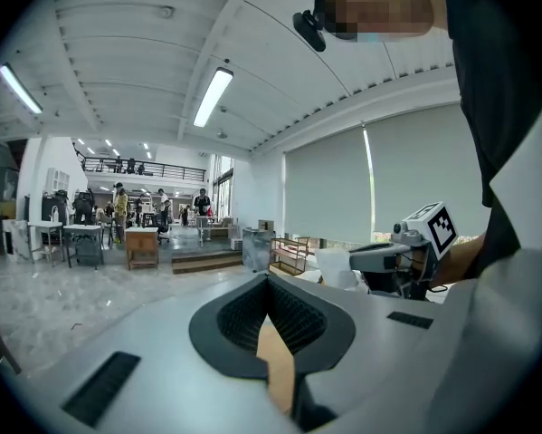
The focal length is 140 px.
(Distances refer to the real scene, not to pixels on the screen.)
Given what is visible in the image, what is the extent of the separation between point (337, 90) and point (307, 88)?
45.4 centimetres

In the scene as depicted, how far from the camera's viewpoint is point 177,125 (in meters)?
2.135

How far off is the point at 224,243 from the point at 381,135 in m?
4.246

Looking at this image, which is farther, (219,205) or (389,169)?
(219,205)

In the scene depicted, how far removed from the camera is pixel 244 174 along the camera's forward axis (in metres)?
4.017

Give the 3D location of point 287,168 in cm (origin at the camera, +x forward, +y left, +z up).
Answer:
(301.8, -38.1, 112.2)

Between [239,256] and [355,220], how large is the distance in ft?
8.221

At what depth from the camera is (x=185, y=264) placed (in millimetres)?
2347

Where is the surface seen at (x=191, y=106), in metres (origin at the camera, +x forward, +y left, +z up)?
(1.661, 1.315, 1.832)

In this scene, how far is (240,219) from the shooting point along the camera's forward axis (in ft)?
13.763

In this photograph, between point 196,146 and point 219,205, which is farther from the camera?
point 219,205

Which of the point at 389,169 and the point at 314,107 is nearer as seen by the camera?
the point at 389,169

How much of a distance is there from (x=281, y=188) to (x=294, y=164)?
0.602m

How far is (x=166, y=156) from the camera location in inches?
159.22

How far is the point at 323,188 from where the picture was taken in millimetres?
2383

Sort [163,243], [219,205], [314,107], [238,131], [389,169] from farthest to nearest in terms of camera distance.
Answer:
[219,205]
[163,243]
[238,131]
[314,107]
[389,169]

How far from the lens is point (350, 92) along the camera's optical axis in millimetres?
1431

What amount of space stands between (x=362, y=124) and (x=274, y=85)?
4.855 feet

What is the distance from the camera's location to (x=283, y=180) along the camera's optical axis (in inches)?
121.75

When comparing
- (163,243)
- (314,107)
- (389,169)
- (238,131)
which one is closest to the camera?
(389,169)

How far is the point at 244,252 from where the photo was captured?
2929 mm

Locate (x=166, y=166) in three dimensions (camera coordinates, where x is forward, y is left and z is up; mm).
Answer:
(4075, 3877, 1846)

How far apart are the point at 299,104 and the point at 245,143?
1.796 metres
